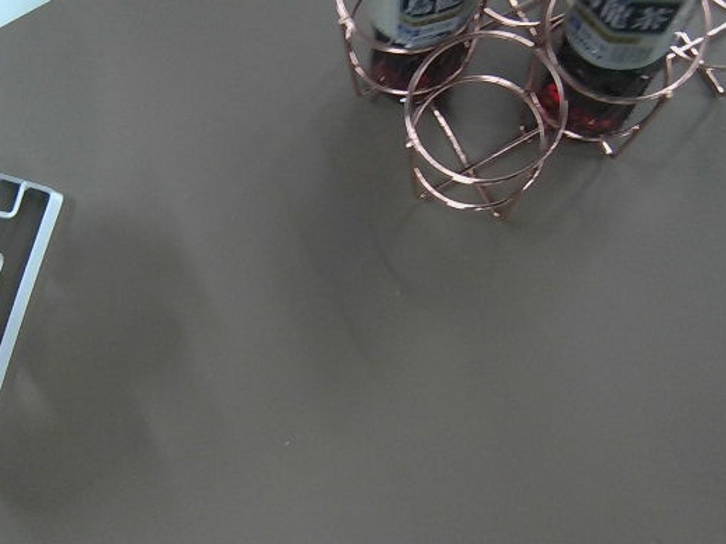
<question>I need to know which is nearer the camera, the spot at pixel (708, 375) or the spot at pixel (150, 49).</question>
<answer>the spot at pixel (708, 375)</answer>
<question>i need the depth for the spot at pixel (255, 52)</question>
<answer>501 mm</answer>
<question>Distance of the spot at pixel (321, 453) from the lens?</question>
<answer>452 mm</answer>
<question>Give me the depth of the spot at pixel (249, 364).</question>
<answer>466 mm</answer>
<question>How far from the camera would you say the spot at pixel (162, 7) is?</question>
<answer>514 mm</answer>
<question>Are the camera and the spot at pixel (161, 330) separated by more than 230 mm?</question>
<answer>yes</answer>
